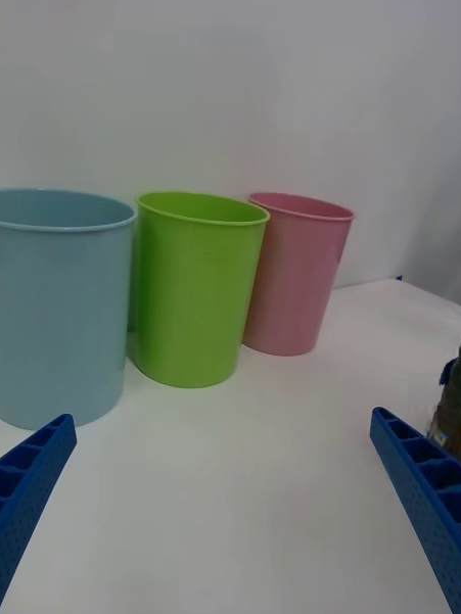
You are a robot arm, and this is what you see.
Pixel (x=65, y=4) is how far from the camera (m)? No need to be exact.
About 0.42 m from the camera.
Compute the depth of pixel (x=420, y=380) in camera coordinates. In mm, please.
Pixel (x=420, y=380) sits about 599 mm away.
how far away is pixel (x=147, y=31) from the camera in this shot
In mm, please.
Estimated at 473 mm.
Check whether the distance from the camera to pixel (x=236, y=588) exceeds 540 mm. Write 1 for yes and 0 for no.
0
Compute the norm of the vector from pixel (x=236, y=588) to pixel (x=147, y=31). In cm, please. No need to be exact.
I get 57 cm.
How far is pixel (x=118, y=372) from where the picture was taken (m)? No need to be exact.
It's about 0.44 m away.
